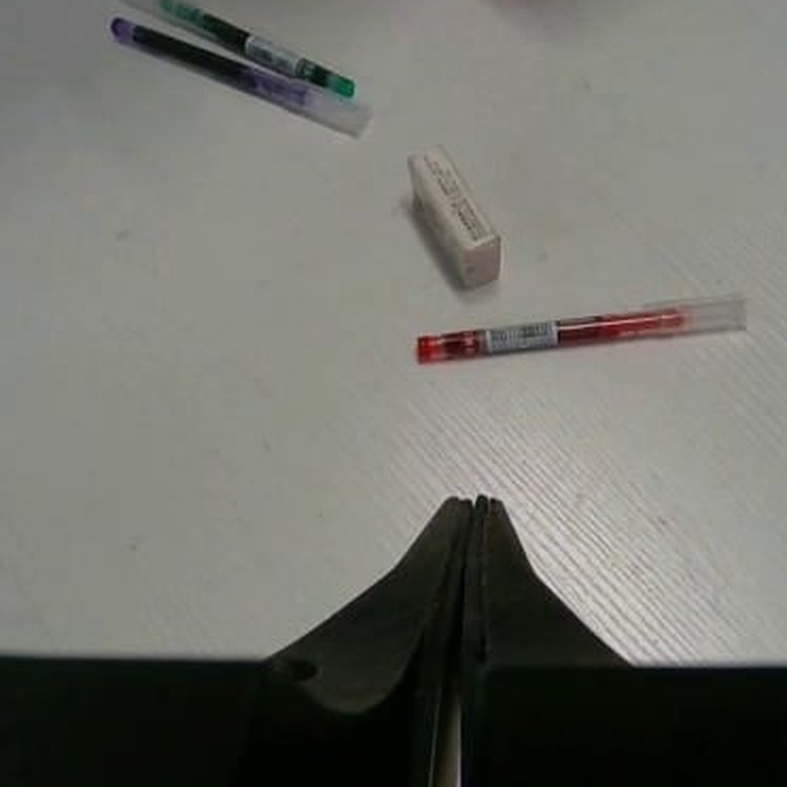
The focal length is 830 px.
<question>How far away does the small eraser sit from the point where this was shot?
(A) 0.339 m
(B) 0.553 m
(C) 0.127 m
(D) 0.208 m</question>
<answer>A</answer>
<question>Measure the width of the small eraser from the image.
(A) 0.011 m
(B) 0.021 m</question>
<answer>B</answer>
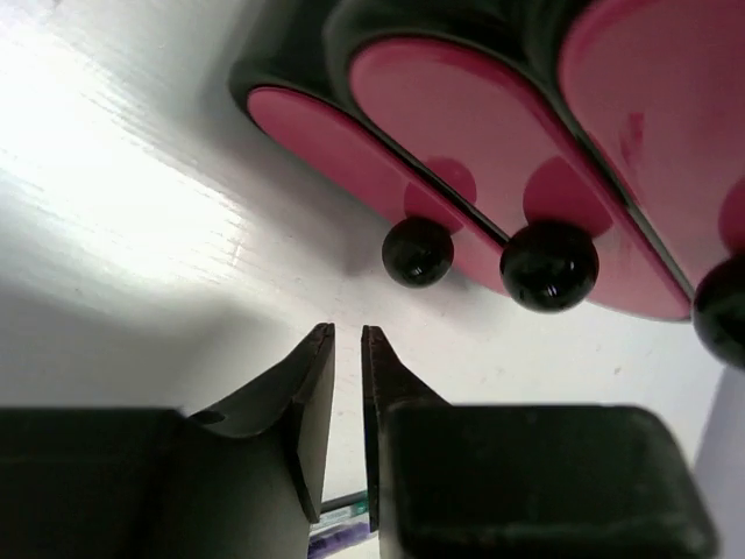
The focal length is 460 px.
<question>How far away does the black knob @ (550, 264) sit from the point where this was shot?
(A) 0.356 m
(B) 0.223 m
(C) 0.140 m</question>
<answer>C</answer>
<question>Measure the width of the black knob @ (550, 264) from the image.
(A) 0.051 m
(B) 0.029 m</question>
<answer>B</answer>
